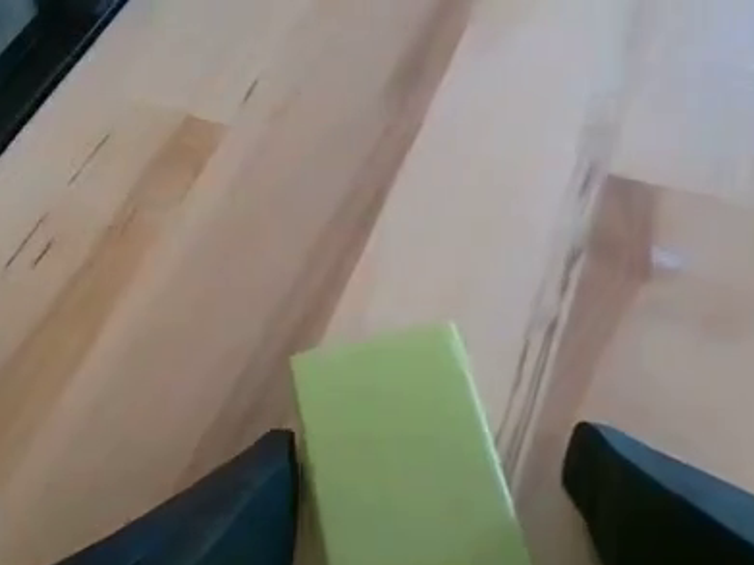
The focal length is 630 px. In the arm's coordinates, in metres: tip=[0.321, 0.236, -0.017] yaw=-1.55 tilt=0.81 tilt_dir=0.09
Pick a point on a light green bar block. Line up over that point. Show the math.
Light green bar block: at (417, 504)
Going straight down, the gripper lands at: (450, 455)
Gap right in the picture ≈ -0.005 m
Gap up in the picture ≈ -0.012 m
Picture right, in the arm's axes = (cos(yaw), sin(yaw)) = (cos(-1.55), sin(-1.55)) = (0.021, -1.000)
Picture up, in the arm's axes = (-sin(yaw), cos(yaw)) = (1.000, 0.021)
Move = gap right · picture right + gap up · picture up = -0.005 · (0.021, -1.000) + (-0.012) · (1.000, 0.021) = (-0.012, 0.005) m
New position = tip + move = (0.321, 0.236) + (-0.012, 0.005) = (0.309, 0.241) m
Length of the move = √((-0.012)² + 0.005²) = 0.013 m
Lined up already (within 0.02 m)? 0.013 < 0.02, so yes
